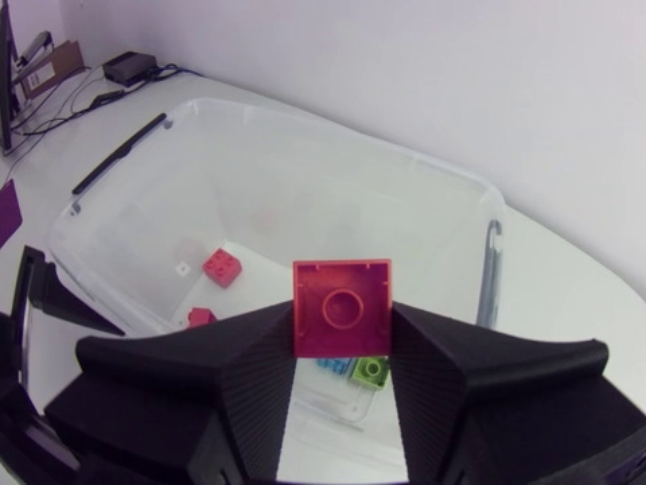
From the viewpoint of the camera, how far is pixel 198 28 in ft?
1.872

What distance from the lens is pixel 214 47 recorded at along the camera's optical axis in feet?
1.930

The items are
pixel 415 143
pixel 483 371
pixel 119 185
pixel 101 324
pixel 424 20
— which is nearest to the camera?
pixel 483 371

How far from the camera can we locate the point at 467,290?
0.179 m

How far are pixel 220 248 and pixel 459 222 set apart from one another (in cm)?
25.3

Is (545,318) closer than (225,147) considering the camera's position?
No

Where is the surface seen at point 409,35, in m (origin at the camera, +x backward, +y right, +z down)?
(-0.352, 0.119, -0.295)

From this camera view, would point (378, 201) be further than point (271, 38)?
No

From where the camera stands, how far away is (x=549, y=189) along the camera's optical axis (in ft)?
1.224

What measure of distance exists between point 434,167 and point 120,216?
0.251 metres

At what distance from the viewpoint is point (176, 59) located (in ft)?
2.286

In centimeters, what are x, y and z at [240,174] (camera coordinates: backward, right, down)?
(-28.5, -8.1, -6.5)

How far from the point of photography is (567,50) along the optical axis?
228mm

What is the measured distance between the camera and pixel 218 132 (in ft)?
0.853

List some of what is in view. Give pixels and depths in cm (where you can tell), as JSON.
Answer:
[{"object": "red brick", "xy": [341, 303], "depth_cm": 9.9}, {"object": "dark latch handle", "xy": [490, 275], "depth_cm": 16.3}, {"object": "clear container", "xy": [331, 128]}]

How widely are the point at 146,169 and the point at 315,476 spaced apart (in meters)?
0.306

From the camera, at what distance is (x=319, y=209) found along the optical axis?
273 mm

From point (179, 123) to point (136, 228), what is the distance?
101mm
